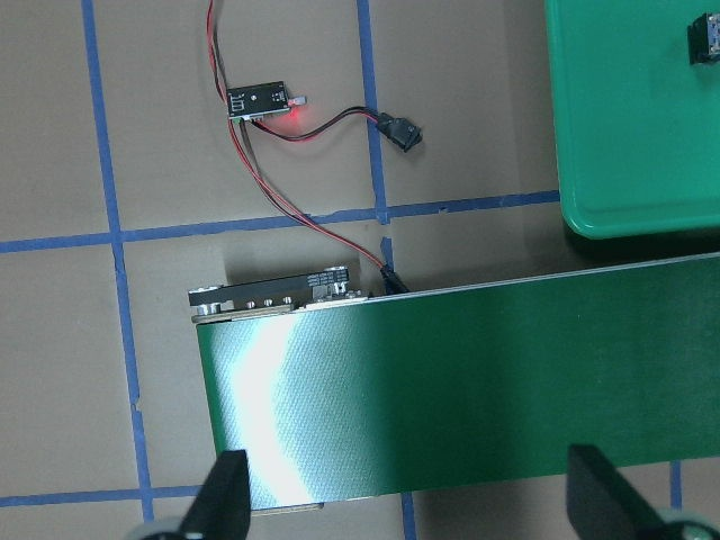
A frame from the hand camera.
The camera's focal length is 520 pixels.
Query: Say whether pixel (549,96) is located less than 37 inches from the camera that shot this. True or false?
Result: True
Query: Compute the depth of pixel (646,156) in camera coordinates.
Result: 17.5 inches
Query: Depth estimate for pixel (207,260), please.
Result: 18.4 inches
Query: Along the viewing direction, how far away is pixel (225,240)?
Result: 18.4 inches
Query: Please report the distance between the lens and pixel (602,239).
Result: 17.1 inches
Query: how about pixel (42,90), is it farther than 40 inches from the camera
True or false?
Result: False
